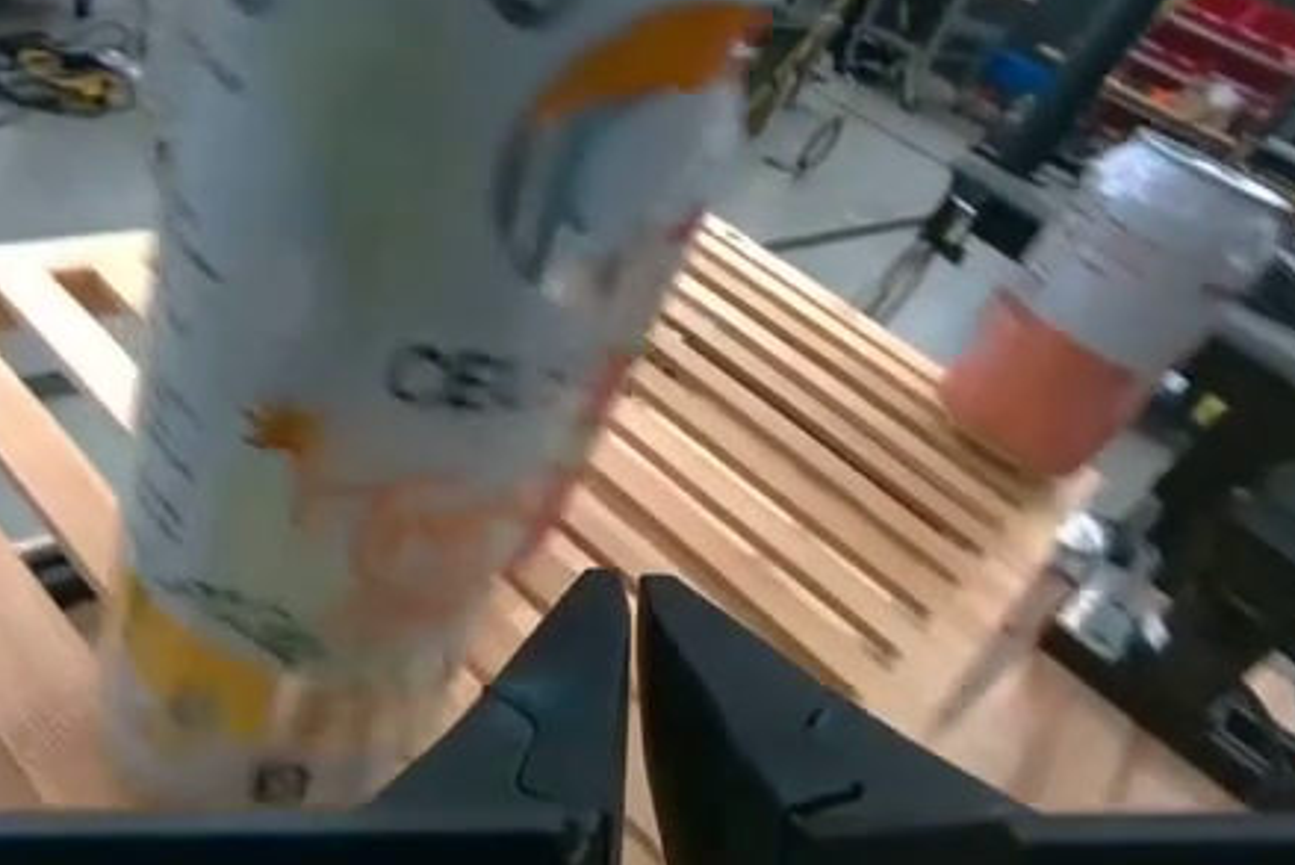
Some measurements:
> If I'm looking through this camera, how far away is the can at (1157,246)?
Estimated at 31.4 centimetres.
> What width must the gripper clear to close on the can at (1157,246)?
Just about 6.4 centimetres.
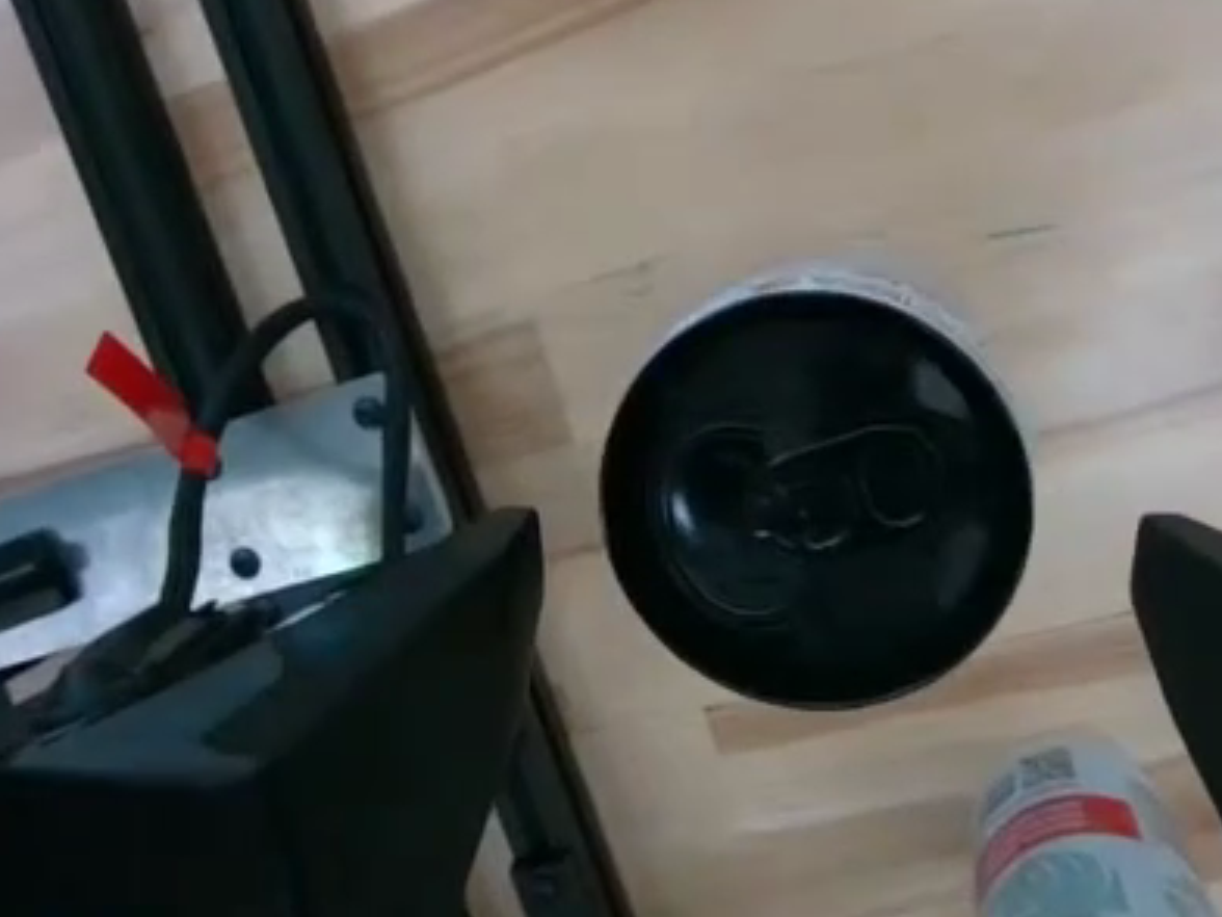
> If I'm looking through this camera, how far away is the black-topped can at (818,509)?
Estimated at 12.7 centimetres.
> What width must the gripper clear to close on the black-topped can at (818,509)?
Just about 5.4 centimetres.
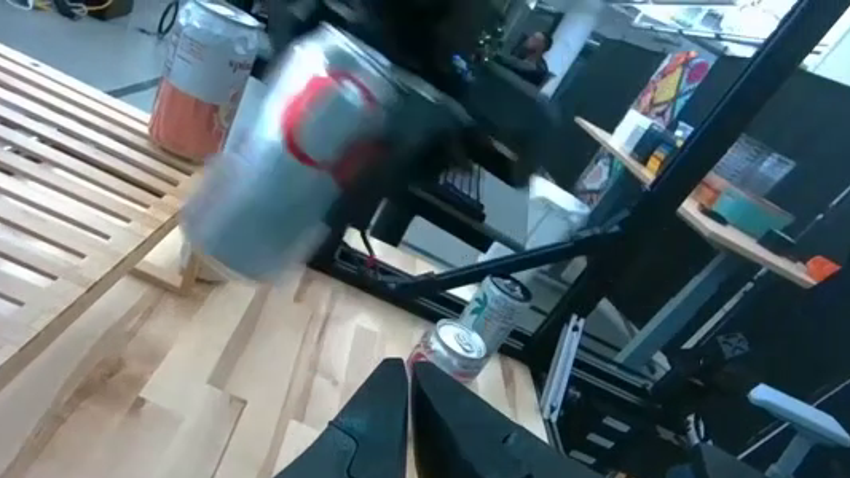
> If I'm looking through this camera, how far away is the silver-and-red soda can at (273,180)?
Estimated at 23.4 centimetres.
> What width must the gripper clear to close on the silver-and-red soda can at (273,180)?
Just about 5.2 centimetres.
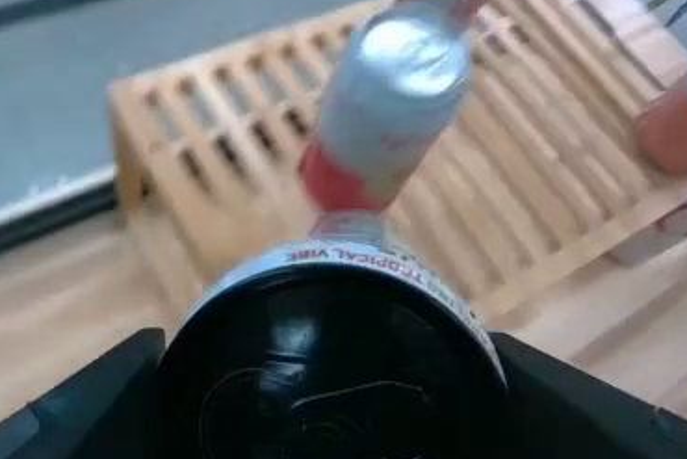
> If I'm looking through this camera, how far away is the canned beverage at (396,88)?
Estimated at 27.3 centimetres.
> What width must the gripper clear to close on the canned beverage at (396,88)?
Just about 5.8 centimetres.
